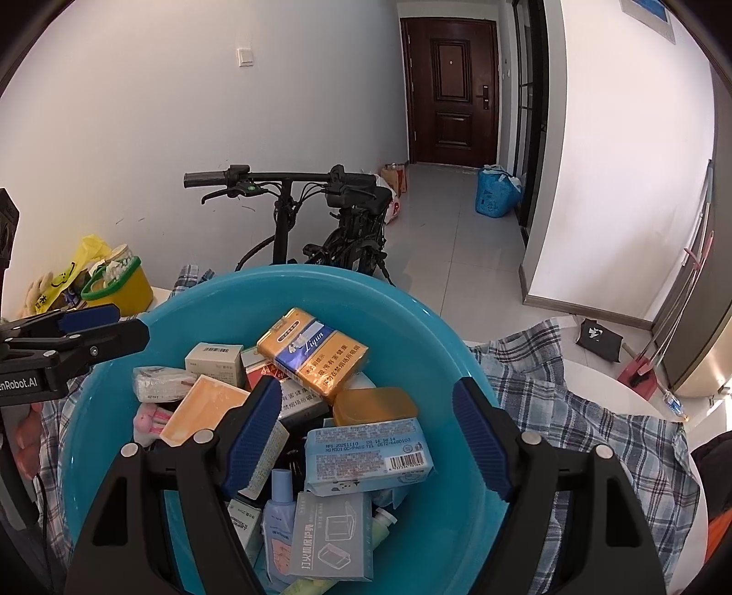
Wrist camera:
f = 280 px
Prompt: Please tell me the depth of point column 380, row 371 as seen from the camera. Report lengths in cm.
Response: 22.5 cm

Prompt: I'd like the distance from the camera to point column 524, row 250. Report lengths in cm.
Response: 175.6 cm

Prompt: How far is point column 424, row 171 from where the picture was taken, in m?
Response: 3.200 m

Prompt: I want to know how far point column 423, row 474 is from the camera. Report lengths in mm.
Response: 146 mm

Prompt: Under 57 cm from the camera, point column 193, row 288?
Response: yes

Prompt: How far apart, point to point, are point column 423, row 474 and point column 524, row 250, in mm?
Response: 2017 mm

